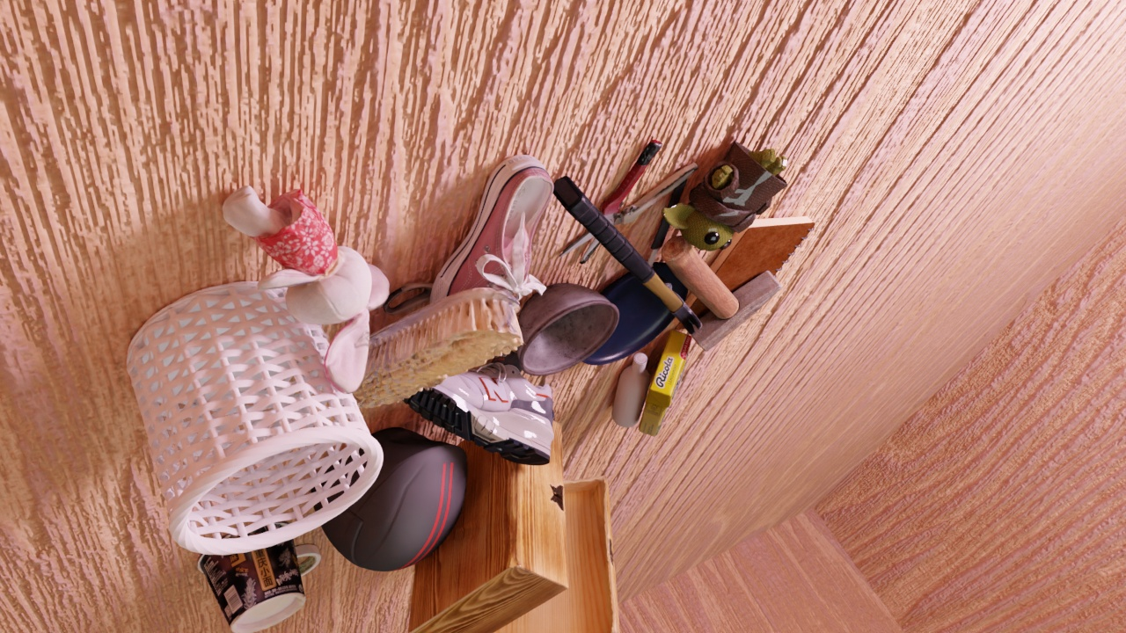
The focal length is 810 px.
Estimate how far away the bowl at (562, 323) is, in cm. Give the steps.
Opposite edges: (517, 318), (619, 318)
Physical span: about 13.1 cm
Apparent span = 619 - 517 = 102 px
Depth = focal length * physical span / apparent span = 810 * 13.1 / 102 = 104.0 cm
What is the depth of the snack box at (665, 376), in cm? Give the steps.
Opposite edges: (683, 332), (645, 433)
Physical span: about 18.4 cm
Apparent span = sqrt((683 - 645)^2 + (433 - 332)^2) = 108 px
Depth = focal length * physical span / apparent span = 810 * 18.4 / 108 = 138.0 cm
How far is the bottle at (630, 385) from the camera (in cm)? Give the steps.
Opposite edges: (641, 352), (621, 426)
Physical span: about 13.1 cm
Apparent span = sqrt((641 - 621)^2 + (426 - 352)^2) = 77 px
Depth = focal length * physical span / apparent span = 810 * 13.1 / 77 = 137.8 cm
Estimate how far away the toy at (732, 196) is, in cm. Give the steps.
Opposite edges: (685, 240), (775, 151)
Physical span: about 15.8 cm
Apparent span = sqrt((775 - 685)^2 + (240 - 151)^2) = 127 px
Depth = focal length * physical span / apparent span = 810 * 15.8 / 127 = 100.8 cm
